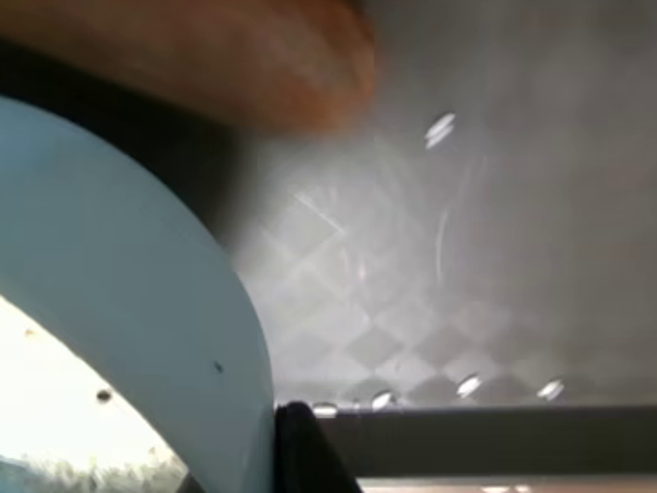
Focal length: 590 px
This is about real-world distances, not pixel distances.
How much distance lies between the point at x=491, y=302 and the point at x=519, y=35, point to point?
6.5 cm
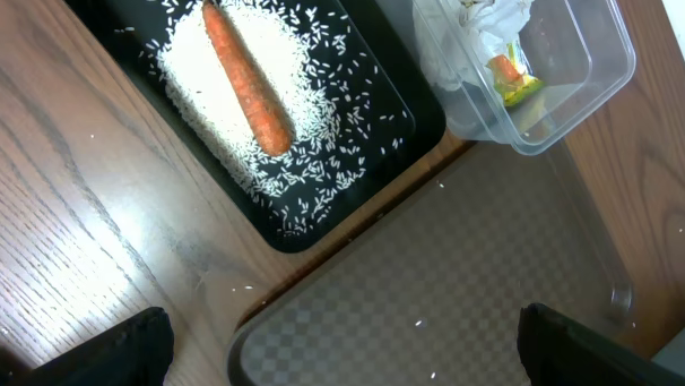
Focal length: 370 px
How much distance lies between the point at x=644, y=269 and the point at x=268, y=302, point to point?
46.6 cm
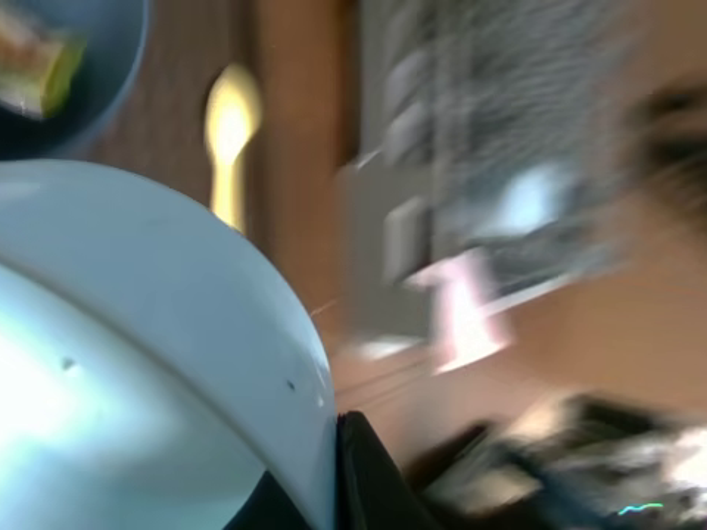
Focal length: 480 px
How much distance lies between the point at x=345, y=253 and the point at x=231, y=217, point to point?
12.2 cm
